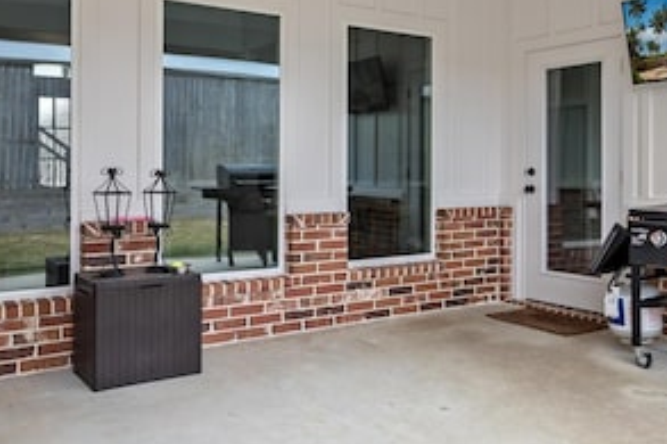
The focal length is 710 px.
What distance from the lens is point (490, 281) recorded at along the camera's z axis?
648 centimetres

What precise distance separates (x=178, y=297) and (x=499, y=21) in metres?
3.90

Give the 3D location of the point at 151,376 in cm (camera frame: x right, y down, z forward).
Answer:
(-105, 89, 427)

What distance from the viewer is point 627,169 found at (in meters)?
5.35

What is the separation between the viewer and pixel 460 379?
423cm

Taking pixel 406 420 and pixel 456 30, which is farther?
pixel 456 30

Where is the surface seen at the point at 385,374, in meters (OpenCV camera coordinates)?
(0.32, 0.91, 4.35)

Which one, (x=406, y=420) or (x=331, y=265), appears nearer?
(x=406, y=420)

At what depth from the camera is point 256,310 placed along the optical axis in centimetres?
526

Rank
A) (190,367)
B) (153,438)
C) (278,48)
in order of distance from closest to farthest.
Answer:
(153,438) < (190,367) < (278,48)

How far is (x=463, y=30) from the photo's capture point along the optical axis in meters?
6.22

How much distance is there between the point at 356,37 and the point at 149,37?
173 centimetres

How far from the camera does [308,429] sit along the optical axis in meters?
3.47

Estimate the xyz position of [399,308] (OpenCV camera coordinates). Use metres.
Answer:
(0.56, 0.71, 5.98)

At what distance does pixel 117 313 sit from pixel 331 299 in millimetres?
1904

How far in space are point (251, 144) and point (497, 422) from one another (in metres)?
2.72

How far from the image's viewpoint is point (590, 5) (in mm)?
5555

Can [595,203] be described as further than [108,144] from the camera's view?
Yes

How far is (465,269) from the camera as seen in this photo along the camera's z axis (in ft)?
20.8

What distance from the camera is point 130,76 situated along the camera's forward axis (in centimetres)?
470

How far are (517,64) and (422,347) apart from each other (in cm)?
283

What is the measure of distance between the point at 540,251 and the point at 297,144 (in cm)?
239

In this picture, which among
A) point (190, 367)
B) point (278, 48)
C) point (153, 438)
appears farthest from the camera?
point (278, 48)
